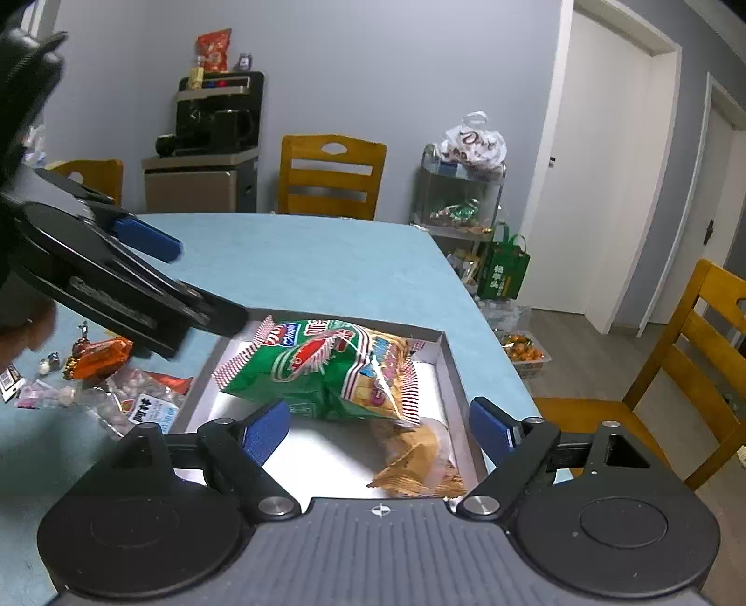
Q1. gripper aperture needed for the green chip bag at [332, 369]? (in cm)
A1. 7.6 centimeters

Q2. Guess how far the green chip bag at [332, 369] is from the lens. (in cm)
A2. 22.5 centimeters

